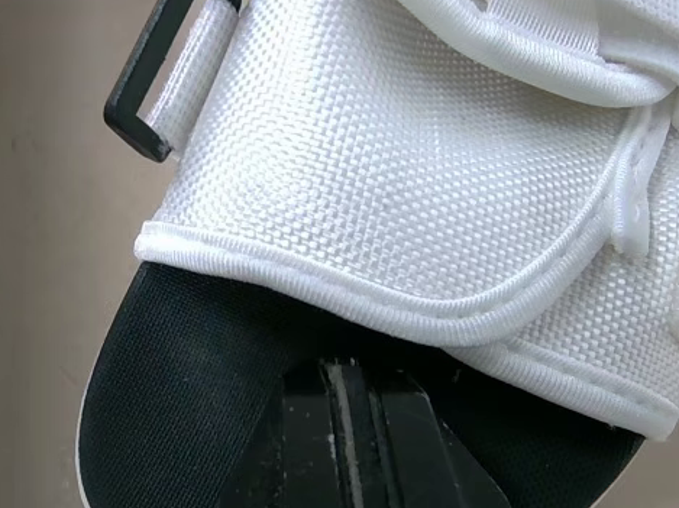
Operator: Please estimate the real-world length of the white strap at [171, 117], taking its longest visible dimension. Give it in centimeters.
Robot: 2.3 cm
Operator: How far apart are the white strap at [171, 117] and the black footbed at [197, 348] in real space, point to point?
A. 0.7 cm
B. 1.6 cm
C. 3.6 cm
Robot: C. 3.6 cm
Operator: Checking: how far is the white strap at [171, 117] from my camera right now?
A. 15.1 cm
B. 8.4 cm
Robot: B. 8.4 cm
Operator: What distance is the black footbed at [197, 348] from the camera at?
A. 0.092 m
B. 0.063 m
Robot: A. 0.092 m
